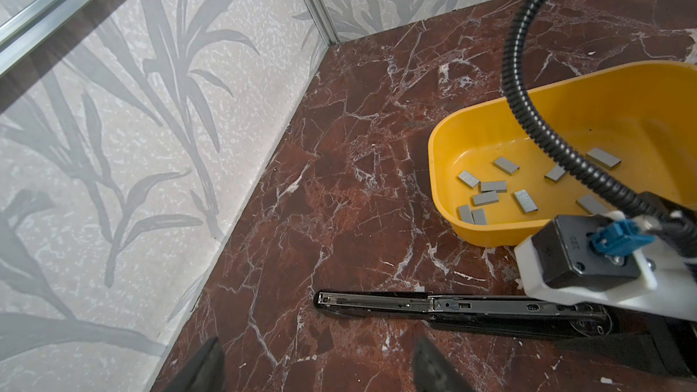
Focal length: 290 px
From the end effector fingertips to the yellow plastic tray near (651, 111) it is 44.0 cm.
